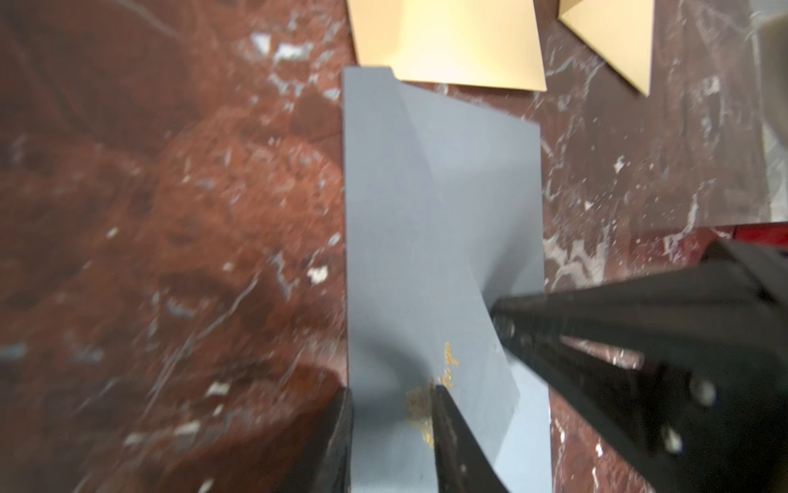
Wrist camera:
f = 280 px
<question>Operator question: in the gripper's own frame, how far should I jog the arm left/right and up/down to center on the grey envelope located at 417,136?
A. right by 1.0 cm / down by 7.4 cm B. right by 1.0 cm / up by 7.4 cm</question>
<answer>B</answer>
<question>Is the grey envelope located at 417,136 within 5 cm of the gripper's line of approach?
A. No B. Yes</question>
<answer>A</answer>
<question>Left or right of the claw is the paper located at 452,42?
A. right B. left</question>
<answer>A</answer>
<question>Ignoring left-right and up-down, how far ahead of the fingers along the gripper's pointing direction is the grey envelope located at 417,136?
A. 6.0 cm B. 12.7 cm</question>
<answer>A</answer>
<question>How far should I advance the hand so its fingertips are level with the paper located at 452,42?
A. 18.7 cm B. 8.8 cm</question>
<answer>B</answer>
